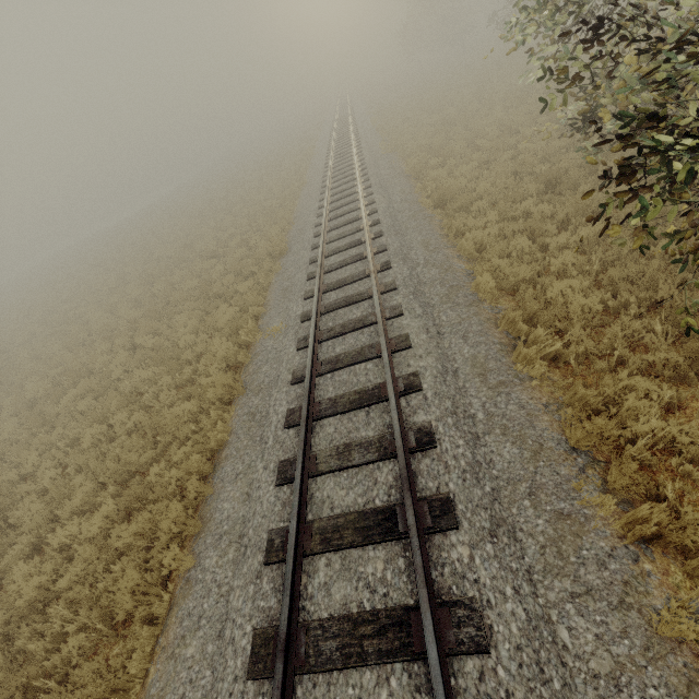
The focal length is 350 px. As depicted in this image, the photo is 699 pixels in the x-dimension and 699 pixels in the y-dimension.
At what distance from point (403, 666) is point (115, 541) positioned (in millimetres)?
5496

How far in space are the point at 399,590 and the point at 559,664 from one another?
148 cm

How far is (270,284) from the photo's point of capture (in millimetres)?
12281

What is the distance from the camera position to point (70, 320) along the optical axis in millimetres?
18141

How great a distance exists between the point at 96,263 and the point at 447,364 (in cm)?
3413

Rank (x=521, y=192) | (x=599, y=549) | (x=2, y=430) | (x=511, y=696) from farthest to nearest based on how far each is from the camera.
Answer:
(x=2, y=430) > (x=521, y=192) > (x=599, y=549) > (x=511, y=696)

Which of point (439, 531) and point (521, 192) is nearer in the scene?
point (439, 531)

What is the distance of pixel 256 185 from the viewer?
2808cm

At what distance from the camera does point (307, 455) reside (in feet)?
17.9

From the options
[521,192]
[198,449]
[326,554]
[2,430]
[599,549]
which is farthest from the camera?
[2,430]

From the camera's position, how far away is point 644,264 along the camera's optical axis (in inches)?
239

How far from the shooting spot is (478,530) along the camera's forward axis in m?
3.88

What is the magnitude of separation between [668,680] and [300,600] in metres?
3.35

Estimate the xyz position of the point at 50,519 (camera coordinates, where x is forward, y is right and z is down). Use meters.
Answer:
(7.66, -6.55, 3.72)

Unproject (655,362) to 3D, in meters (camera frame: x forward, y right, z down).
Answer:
(4.85, 4.25, 0.17)

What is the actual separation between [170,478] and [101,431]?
350 cm

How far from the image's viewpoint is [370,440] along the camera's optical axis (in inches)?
206

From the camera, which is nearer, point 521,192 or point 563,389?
point 563,389

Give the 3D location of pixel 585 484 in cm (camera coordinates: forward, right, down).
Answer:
(386, 261, 149)

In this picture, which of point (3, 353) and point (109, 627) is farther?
point (3, 353)
